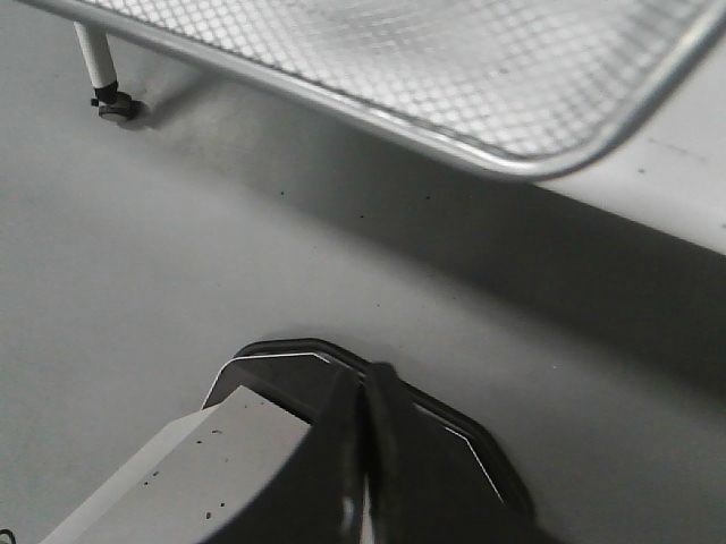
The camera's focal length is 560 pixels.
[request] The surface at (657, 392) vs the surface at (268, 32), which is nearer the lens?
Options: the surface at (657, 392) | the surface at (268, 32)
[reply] the surface at (268, 32)
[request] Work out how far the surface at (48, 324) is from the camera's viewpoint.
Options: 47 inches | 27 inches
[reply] 47 inches
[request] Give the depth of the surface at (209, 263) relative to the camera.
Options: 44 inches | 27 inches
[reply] 44 inches
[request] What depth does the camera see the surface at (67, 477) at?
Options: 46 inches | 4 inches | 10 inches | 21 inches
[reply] 46 inches
